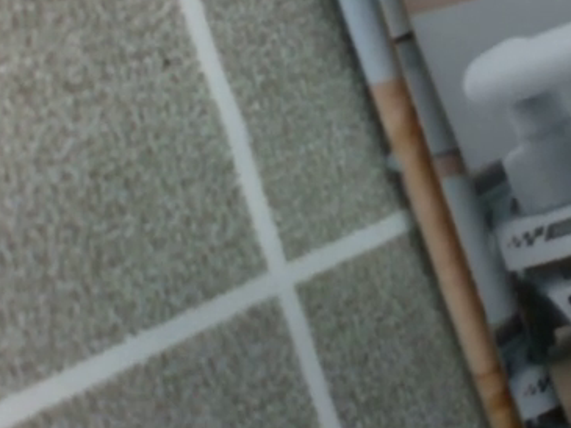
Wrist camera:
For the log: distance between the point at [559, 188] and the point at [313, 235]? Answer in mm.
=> Approximately 43 mm
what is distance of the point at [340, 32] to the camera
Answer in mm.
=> Approximately 115 mm
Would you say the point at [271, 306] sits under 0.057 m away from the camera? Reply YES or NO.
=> NO
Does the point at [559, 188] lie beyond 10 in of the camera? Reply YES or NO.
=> NO
